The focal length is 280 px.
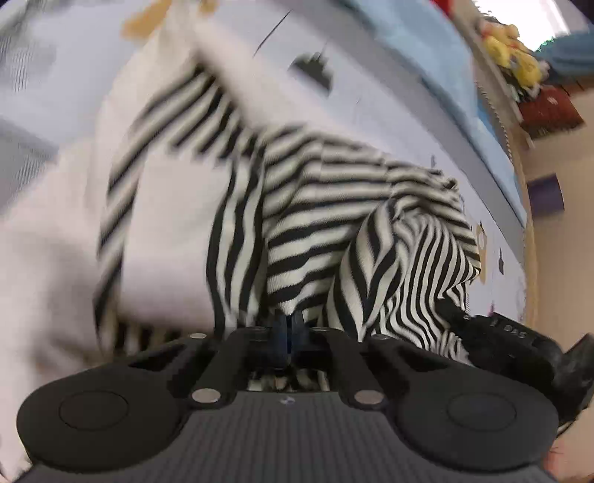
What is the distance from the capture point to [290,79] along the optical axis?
0.778 feet

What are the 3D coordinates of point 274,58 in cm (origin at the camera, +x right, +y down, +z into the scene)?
(-1.5, -19.6, 23.2)

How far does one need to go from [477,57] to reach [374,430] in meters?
1.274

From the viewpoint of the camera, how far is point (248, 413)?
0.177ft

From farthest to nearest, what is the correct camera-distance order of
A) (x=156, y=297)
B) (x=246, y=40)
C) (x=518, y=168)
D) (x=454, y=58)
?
(x=518, y=168), (x=454, y=58), (x=246, y=40), (x=156, y=297)

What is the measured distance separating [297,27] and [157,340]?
14.30 inches

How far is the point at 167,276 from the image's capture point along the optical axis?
14.5 cm

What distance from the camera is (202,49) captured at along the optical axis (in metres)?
0.176

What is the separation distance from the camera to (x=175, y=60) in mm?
166

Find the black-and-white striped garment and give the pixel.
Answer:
(316, 230)

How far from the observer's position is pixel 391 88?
0.350 metres

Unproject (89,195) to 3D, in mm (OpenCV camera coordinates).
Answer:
(-116, -32, 127)

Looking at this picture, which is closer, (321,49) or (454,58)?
(321,49)

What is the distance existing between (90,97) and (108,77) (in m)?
0.024

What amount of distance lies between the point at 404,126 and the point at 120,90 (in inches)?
13.89

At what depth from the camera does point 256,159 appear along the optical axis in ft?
0.625

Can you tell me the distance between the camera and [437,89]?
16.85 inches

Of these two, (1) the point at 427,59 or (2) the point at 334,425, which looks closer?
(2) the point at 334,425
